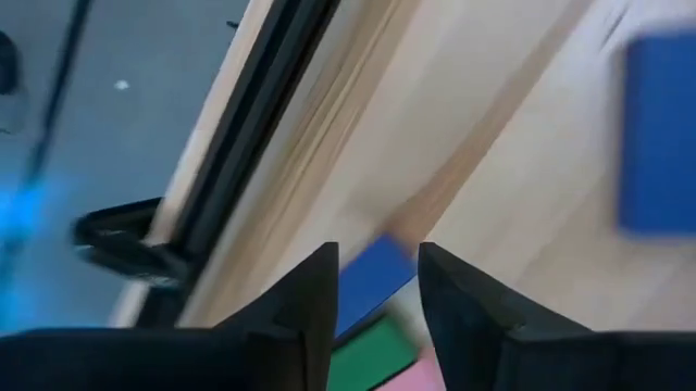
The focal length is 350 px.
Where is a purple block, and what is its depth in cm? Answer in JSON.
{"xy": [375, 281], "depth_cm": 17.5}
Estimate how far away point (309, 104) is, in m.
0.187
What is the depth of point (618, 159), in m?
0.146
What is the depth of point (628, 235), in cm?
14.9
